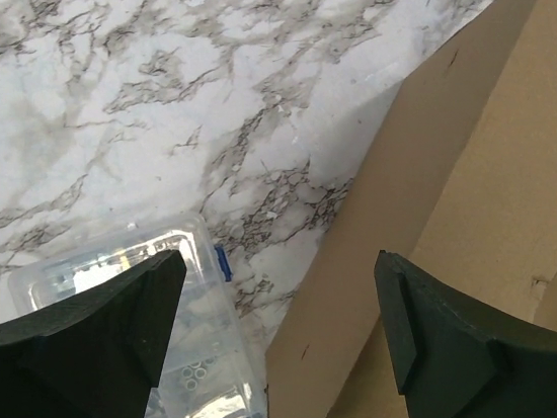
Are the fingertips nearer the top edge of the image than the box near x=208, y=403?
Yes.

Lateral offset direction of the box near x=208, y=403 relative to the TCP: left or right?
Left.

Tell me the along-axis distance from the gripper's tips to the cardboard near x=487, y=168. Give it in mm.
28 millimetres.

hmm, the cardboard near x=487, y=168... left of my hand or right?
Right.

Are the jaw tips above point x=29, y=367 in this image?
Yes.

